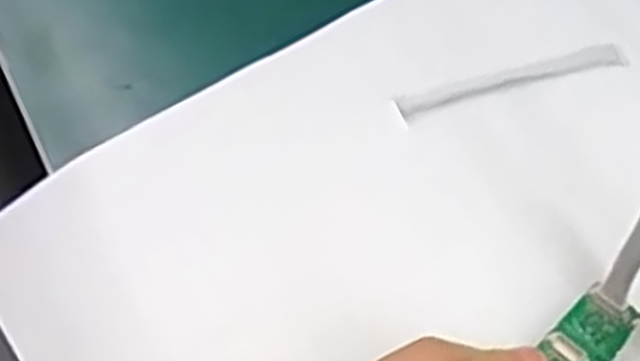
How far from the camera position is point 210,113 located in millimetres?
385

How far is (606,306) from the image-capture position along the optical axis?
313 mm

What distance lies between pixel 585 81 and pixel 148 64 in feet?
0.54

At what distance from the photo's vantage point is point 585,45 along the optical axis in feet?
1.29

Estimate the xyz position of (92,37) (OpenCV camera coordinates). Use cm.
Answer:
(-8.7, -5.5, 40.3)

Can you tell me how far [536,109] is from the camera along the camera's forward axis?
0.38 m

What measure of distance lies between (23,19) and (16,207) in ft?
0.30

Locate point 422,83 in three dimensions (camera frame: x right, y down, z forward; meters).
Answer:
(0.039, -0.036, 0.389)

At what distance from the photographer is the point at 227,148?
38.0 cm

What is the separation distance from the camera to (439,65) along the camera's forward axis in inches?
15.47

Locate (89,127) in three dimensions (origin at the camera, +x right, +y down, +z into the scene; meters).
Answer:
(-0.083, -0.019, 0.381)

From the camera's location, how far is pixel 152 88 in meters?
0.39

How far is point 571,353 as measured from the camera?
0.30 meters

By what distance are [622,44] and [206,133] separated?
0.16 m

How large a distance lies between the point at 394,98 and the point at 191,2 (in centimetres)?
9.4

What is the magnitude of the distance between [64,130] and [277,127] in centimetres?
7.7

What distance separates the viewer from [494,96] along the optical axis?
1.265 ft

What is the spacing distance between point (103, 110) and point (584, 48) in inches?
7.20
